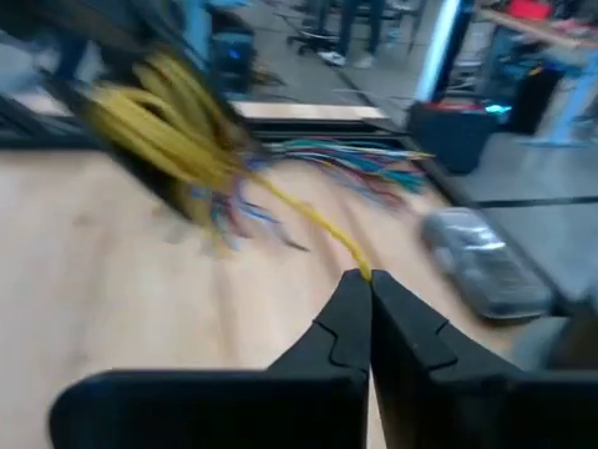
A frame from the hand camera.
Input: Tell me the distance between the camera and the surface at 582,316.
Output: Approx. 0.24 m
Input: Is the distance from the camera to the surface at 545,46 smaller than the distance from the camera to the surface at 400,46?
Output: Yes
Input: What is the distance between the camera and the surface at 409,46?
Output: Approx. 4.04 m
Input: Which would the camera see as farther away: the surface at 518,19 or the surface at 264,25?
Output: The surface at 264,25
Input: What's the spatial distance between the surface at 115,190 and the surface at 400,46?
Output: Approx. 4.20 m
Input: What's the depth of the surface at 115,190 in this frame?
Output: Approx. 0.46 m
Input: Straight-line distance, the surface at 545,46 to the surface at 409,46?
Output: Approx. 1.61 m
